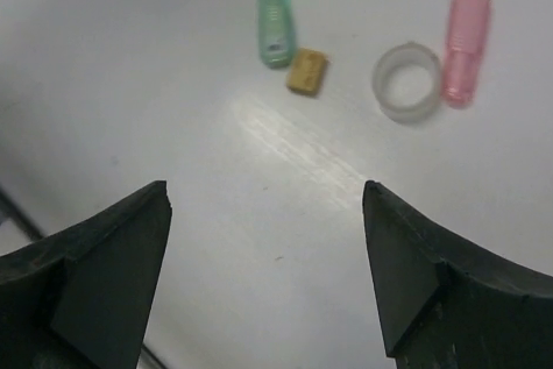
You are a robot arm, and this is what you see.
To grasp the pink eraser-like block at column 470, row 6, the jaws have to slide right.
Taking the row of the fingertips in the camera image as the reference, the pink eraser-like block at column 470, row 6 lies above it.
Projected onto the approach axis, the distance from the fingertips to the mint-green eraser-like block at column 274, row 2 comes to 24.0 centimeters.
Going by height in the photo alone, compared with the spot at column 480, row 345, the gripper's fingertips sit higher.
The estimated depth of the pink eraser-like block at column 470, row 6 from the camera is 32.9 centimeters.
